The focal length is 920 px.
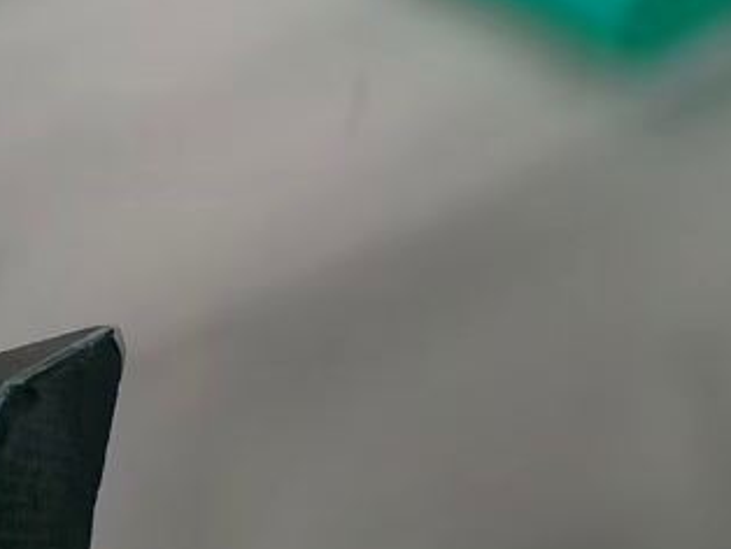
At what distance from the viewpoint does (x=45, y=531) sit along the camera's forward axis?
7.8 centimetres

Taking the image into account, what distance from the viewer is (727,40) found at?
194mm

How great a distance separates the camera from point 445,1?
0.223m

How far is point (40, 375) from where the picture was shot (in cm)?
8.1

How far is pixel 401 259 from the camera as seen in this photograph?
0.162 meters

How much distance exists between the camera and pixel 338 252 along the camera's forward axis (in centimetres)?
16.6

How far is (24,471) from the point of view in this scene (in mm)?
75

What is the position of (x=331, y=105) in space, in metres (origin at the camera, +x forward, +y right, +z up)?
(0.200, -0.007, 0.037)

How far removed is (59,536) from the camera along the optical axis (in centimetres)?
8.2

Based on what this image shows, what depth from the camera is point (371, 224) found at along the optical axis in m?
0.171
